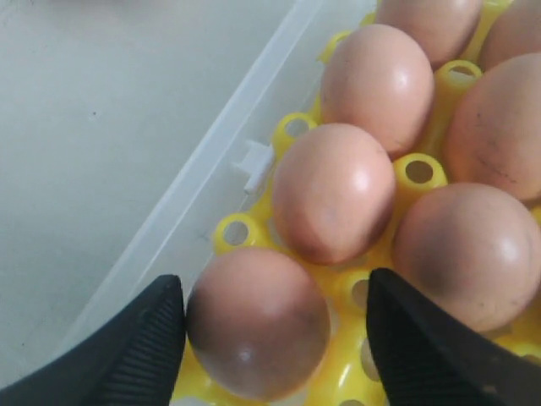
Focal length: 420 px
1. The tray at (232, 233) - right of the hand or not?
Nope.
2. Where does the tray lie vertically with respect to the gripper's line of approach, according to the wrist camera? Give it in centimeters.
0.2 centimeters up.
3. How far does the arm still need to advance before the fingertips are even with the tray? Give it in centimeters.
Approx. 4.1 centimeters.
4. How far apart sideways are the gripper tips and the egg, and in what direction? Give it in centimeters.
0.5 centimeters left.
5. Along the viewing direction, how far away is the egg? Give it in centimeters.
Approx. 11.0 centimeters.
